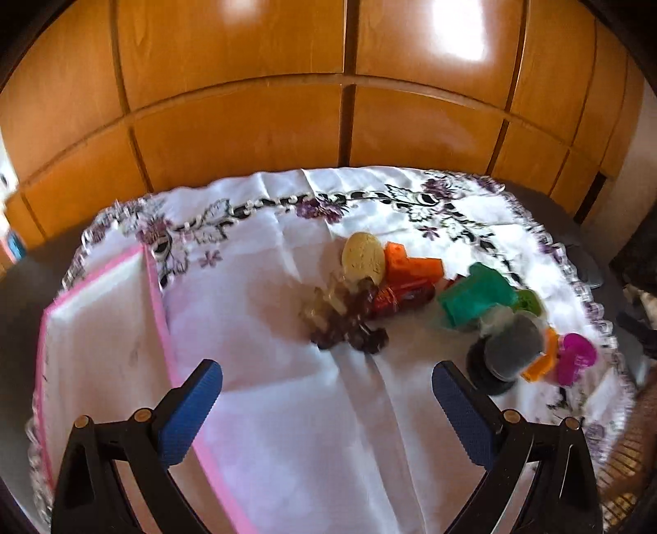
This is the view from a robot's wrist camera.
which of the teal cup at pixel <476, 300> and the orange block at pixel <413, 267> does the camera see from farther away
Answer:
the orange block
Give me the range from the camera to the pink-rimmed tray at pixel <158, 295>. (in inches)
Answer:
8 inches
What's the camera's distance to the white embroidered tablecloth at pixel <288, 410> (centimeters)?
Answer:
17 centimeters
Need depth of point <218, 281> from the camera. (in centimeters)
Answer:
23 centimeters
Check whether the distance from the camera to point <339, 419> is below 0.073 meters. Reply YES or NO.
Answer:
NO
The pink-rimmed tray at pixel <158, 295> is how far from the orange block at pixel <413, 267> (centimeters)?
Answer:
25 centimeters
